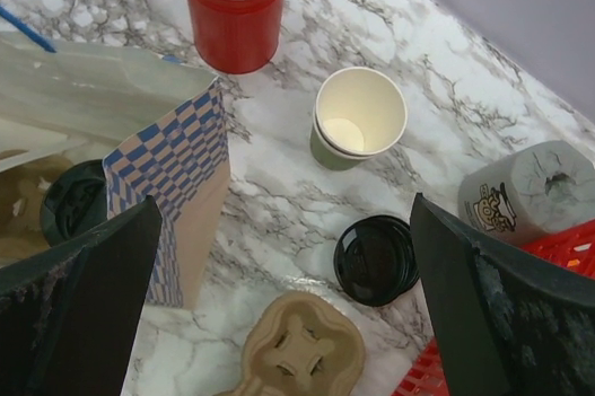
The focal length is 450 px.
Operator: From the wrist camera view, how far is the cup at <235, 31> from the fingertips?
[A] 11.4 centimeters
[B] 34.1 centimeters
[C] 19.7 centimeters
[D] 59.0 centimeters
Robot: B
Operator: I need the approach-axis distance from the fingertips to the black lid at <375, 267>.
[A] 13.6 centimeters
[B] 6.9 centimeters
Robot: A
Operator: Identify whether the black lid at <375, 267> is left or right of the gripper in the image.
[A] right
[B] left
Robot: A
